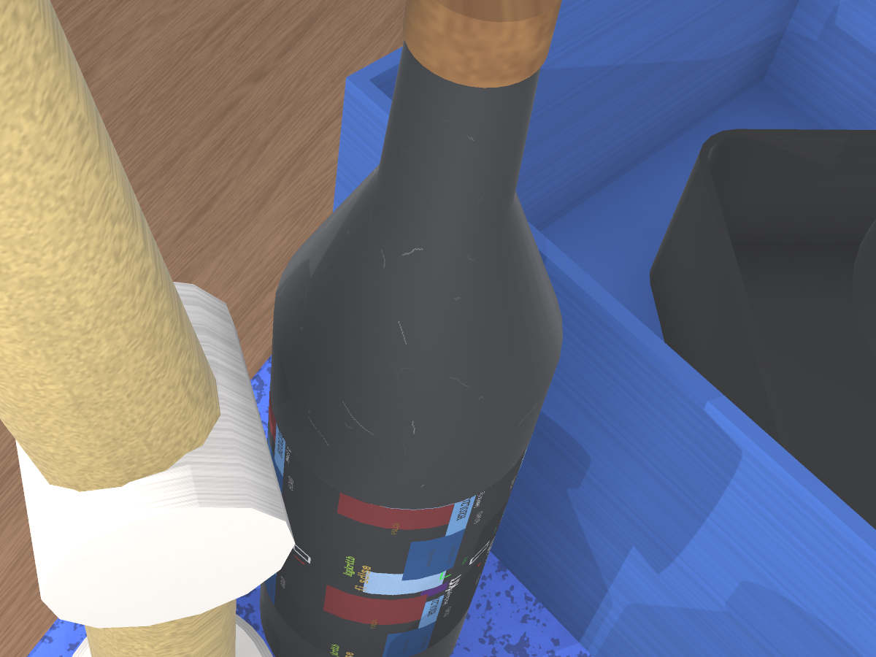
Q: How far is point (747,563) from me, looking through this camera?
A) 786 mm
B) 392 mm
A: B
Q: How far is point (284,335) from me, looking through this camera?
A) 71 mm
B) 338 mm
C) 155 mm
A: B
Q: How far is point (70,625) from me, looking through this camera?
A) 1083 mm
B) 723 mm
C) 482 mm
D) 322 mm
A: C
Q: How far is point (540,558) from me, looking through this camera?
A) 492 mm
B) 1044 mm
A: A
